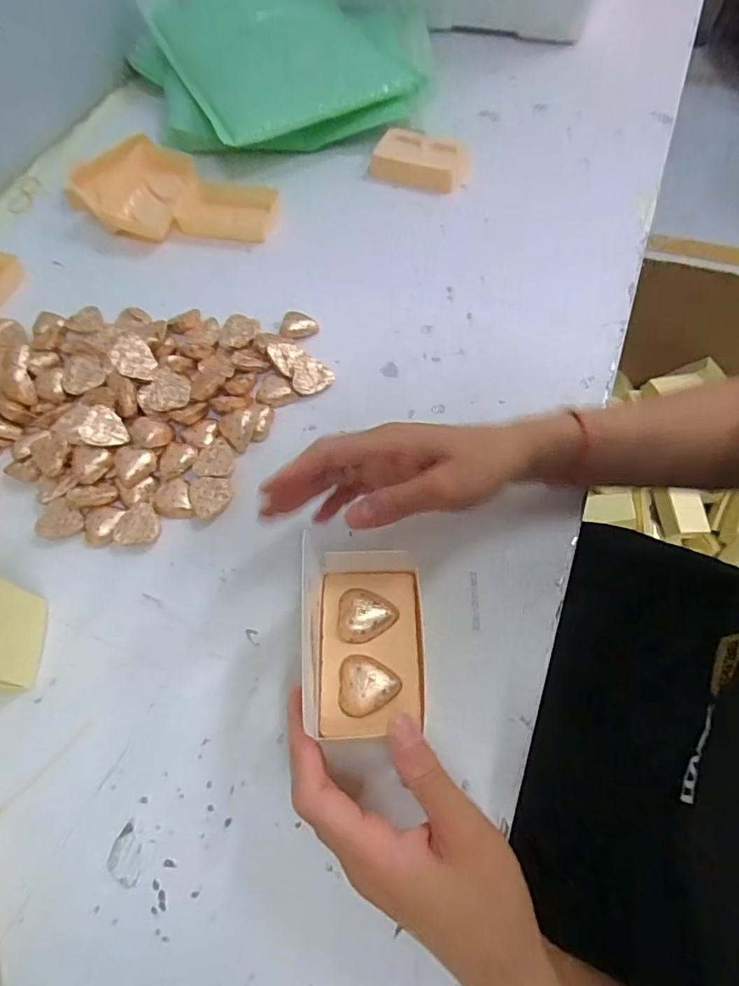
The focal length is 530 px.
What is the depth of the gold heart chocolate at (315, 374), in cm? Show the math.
Opposite edges: (291, 378), (335, 378)
True span ≈ 3.6 cm
Apparent span = 335 − 291 = 44 px
Distance from the camera = focal length × true span / apparent span = 530 × 3.6 / 44 = 43.4 cm
